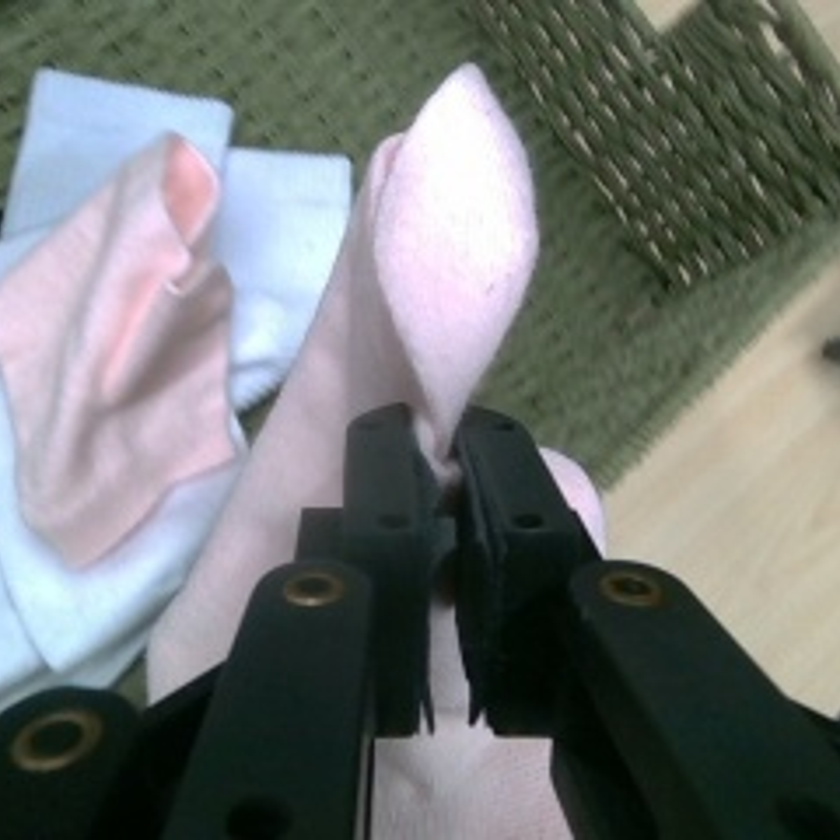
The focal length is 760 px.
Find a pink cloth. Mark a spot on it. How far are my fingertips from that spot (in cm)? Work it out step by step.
Where the fingertips would meet: at (422, 470), depth ~ 11.4 cm
Pink cloth: at (103, 320), depth ~ 20.4 cm
Forward = object depth - fingertip depth = 20.4 - 11.4 = 9.0 cm
Right of the fingertips ~ -7.8 cm
Down from the fingertips ~ -3.4 cm
Distance = sqrt(forward**2 + right**2 + down**2) = sqrt(9.0**2 + (-7.8)**2 + (-3.4)**2) = 12.4 cm
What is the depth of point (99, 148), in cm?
26.7
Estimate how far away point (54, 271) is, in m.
0.23
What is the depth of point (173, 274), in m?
0.20
